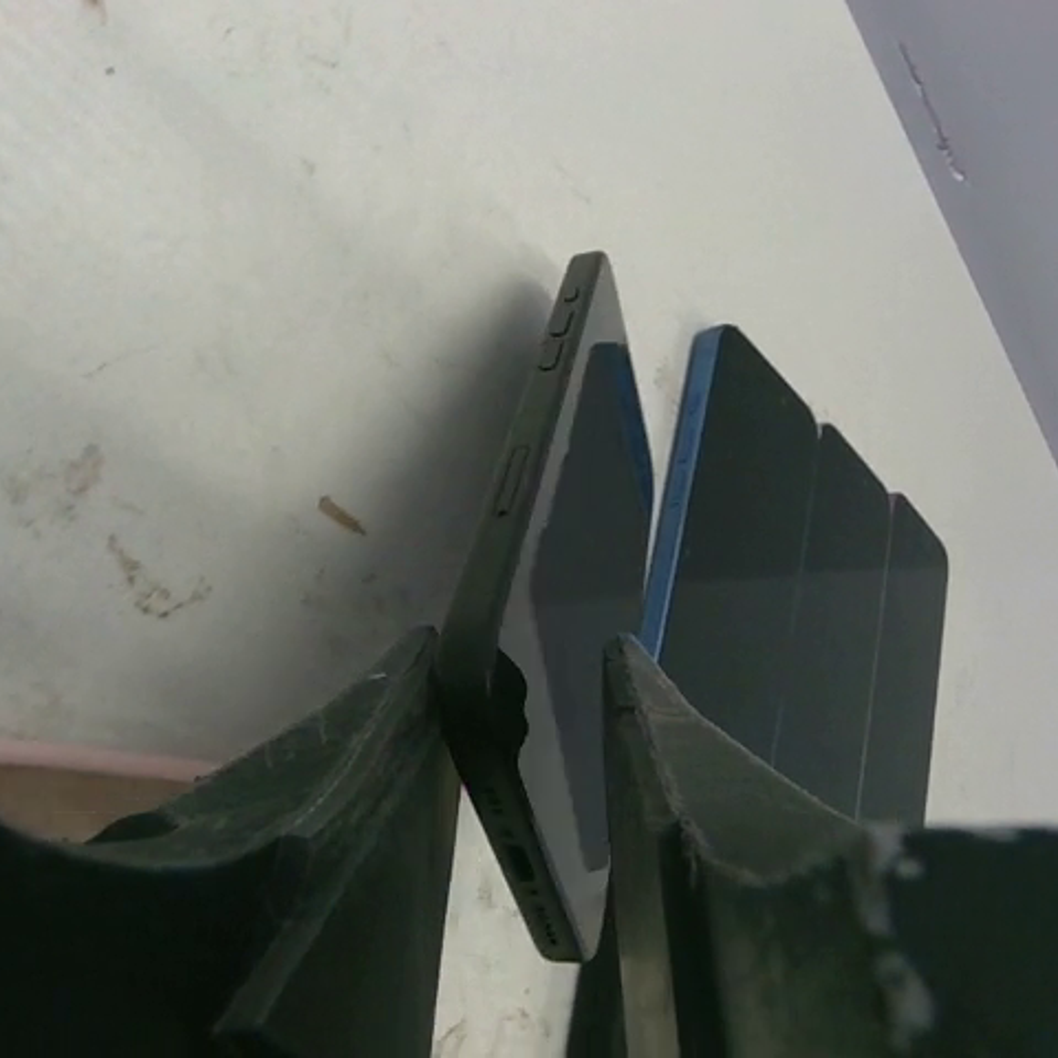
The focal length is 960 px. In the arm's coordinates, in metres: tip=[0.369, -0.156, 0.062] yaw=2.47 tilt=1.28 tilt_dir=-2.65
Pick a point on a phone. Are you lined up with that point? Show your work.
Phone: pixel (547, 596)
Where the gripper would land, going straight down: (526, 648)
Error right in the picture ≈ 0.006 m
Error up in the picture ≈ 0.009 m
Picture right, in the arm's axes = (cos(yaw), sin(yaw)) = (cos(2.47), sin(2.47)) = (-0.783, 0.622)
Picture up, in the arm's axes = (-sin(yaw), cos(yaw)) = (-0.622, -0.783)
Move = error right × picture right + error up × picture up = 0.006 × (-0.783, 0.622) + 0.009 × (-0.622, -0.783) = (-0.010, -0.003) m
New position = tip + move = (0.369, -0.156) + (-0.010, -0.003) = (0.359, -0.159) m
Length of the move = √((-0.010)² + (-0.003)²) = 0.010 m
Lined up (within 0.02 m)? 0.010 < 0.02, so yes
